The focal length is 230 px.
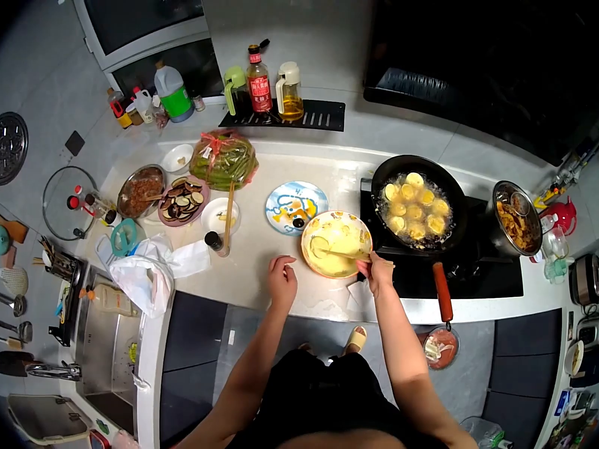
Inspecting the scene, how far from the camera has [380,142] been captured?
2.493ft

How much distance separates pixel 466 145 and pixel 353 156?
47.8 cm

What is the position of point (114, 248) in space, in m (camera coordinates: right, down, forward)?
(-0.711, 0.090, 0.671)

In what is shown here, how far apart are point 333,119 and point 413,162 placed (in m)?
0.292

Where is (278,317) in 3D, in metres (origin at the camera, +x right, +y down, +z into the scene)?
(-0.046, 0.199, 0.464)

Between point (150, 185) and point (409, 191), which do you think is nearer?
point (409, 191)

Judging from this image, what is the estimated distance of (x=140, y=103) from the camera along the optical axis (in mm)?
748

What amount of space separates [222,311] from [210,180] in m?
0.877

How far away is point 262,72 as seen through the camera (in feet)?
1.884

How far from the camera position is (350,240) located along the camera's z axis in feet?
2.289

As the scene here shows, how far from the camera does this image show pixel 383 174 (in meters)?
0.668

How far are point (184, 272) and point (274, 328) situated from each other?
422mm

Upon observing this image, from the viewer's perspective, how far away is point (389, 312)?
1.396 feet

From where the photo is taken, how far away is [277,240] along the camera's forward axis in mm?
731

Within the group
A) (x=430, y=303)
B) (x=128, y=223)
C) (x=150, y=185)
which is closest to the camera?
(x=430, y=303)

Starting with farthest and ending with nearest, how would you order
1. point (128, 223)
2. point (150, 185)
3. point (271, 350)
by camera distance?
point (150, 185) > point (128, 223) > point (271, 350)

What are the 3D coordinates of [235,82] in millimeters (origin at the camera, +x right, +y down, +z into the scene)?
(-195, -431, 582)

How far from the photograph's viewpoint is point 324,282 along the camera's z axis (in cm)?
66.9

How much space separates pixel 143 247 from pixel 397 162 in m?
0.884

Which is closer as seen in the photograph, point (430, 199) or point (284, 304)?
point (284, 304)

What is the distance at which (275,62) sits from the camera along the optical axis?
1.812 feet

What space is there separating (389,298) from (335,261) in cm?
25.2

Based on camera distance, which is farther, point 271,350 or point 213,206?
point 213,206
